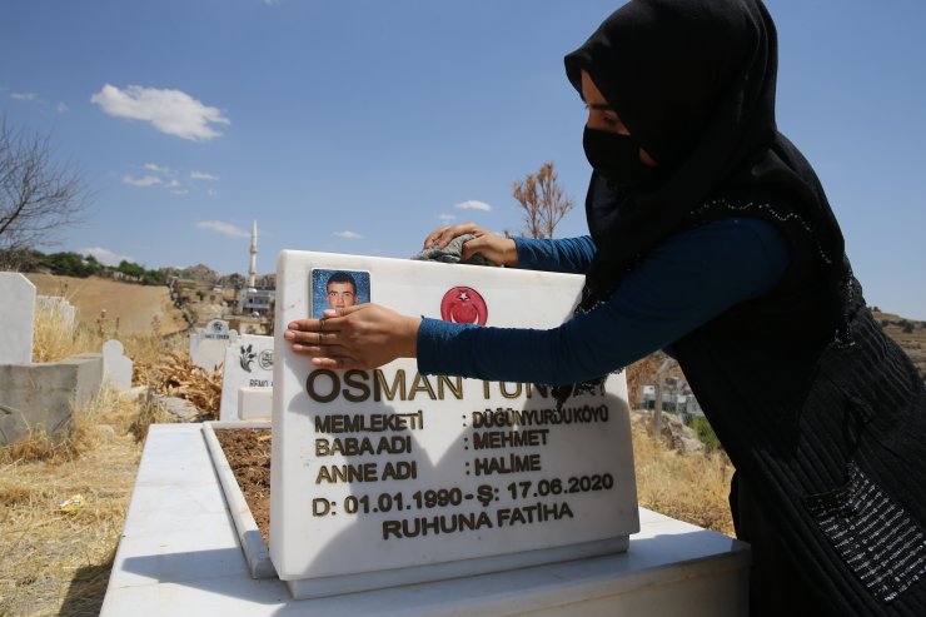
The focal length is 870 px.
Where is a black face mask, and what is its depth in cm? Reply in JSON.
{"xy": [617, 158], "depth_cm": 123.6}
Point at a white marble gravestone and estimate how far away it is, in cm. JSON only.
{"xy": [438, 444], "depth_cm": 136.8}
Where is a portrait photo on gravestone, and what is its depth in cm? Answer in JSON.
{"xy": [338, 289], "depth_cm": 131.9}
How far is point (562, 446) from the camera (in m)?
1.466
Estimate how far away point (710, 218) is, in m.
1.111
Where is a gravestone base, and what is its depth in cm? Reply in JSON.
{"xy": [451, 568], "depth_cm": 133.1}
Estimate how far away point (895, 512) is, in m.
1.109
